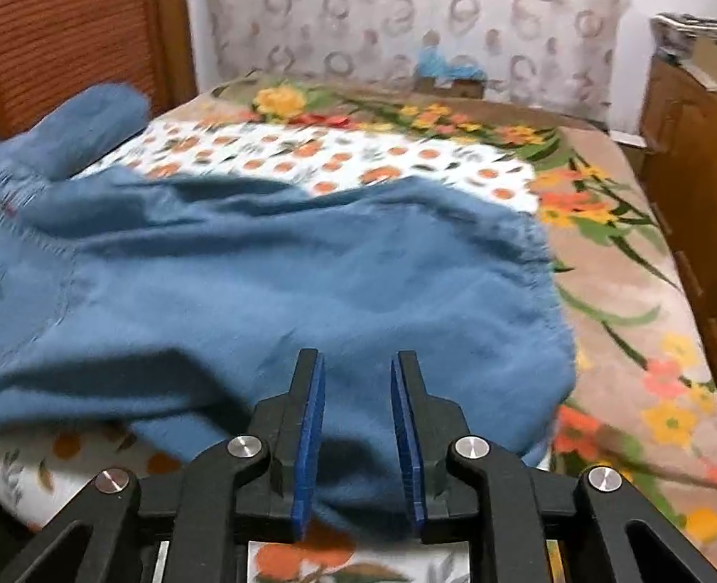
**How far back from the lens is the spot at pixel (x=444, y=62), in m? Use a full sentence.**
In this image, the depth of the spot at pixel (x=444, y=62) is roughly 1.935 metres.

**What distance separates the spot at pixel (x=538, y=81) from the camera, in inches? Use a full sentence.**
The z-distance from the camera to the spot at pixel (x=538, y=81) is 76.3 inches.

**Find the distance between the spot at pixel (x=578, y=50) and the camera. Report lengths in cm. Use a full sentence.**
From where the picture was taken, the spot at pixel (x=578, y=50) is about 178.0 centimetres away.

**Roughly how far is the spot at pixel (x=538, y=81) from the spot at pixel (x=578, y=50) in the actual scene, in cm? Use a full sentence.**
The segment joining the spot at pixel (x=538, y=81) and the spot at pixel (x=578, y=50) has a length of 27.3 centimetres.

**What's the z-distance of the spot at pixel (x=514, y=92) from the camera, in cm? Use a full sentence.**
The camera sees the spot at pixel (x=514, y=92) at a depth of 201.4 centimetres.

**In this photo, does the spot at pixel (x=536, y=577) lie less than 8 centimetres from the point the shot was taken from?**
Yes

